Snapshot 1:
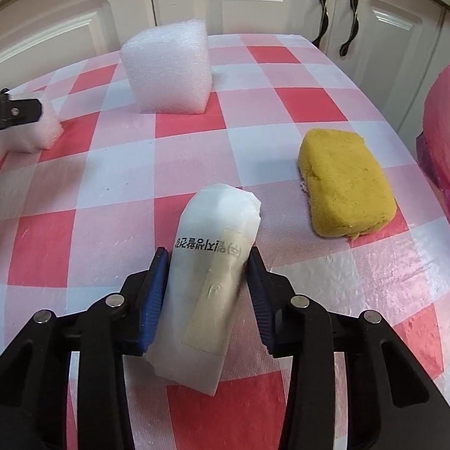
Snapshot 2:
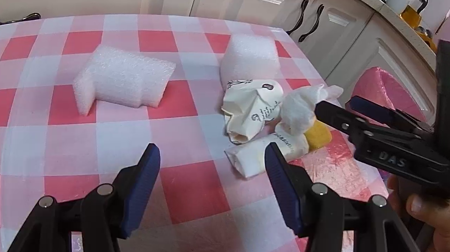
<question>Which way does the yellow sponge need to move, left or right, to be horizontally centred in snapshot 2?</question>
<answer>Left.</answer>
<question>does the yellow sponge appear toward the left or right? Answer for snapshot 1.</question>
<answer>Right.</answer>
